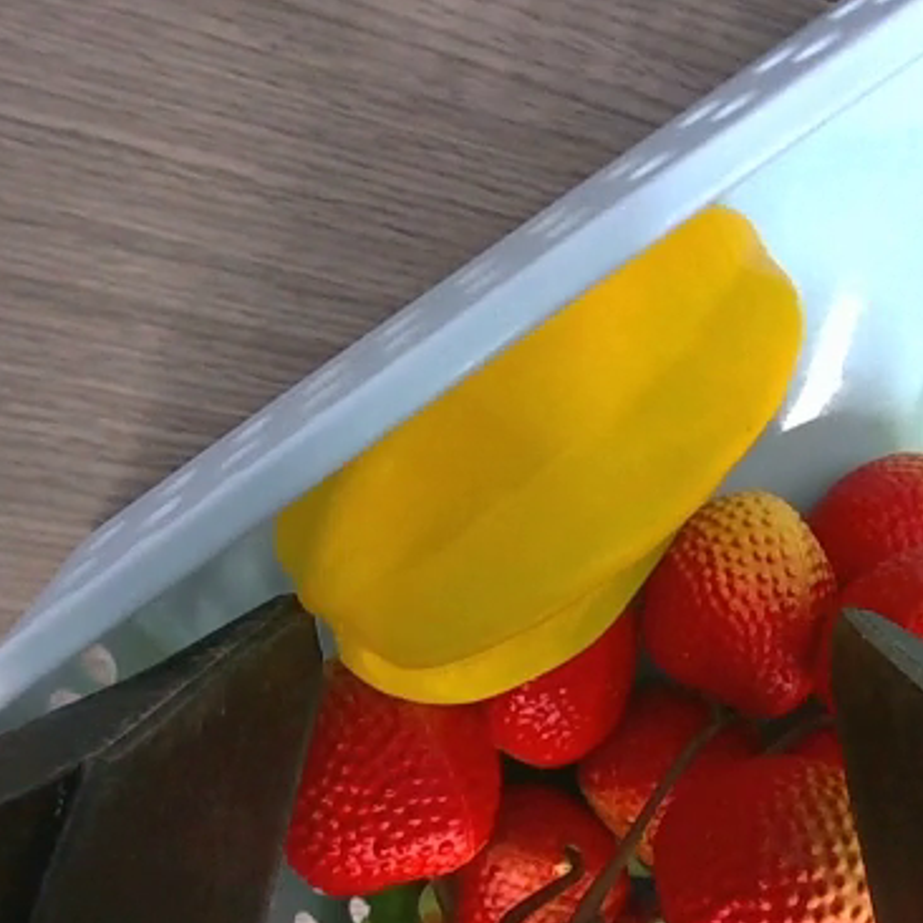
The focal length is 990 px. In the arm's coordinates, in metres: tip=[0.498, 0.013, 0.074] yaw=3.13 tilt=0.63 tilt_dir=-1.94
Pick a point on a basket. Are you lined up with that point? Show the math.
Basket: pixel (896, 160)
Where the gripper would land if lowered straight down: (571, 617)
Error right in the image ≈ 0.074 m
Error up in the image ≈ 0.070 m
Image right, in the arm's axes = (cos(yaw), sin(yaw)) = (cos(3.13), sin(3.13)) = (-1.000, 0.012)
Image up, in the arm's axes = (-sin(yaw), cos(yaw)) = (-0.012, -1.000)
Move = error right × image right + error up × image up = 0.074 × (-1.000, 0.012) + 0.070 × (-0.012, -1.000) = (-0.075, -0.069) m
New position = tip + move = (0.498, 0.013) + (-0.075, -0.069) = (0.423, -0.056) m
Length of the move = √((-0.075)² + (-0.069)²) = 0.102 m
Lined up (within 0.02 m)? 0.102 ≥ 0.02, so no
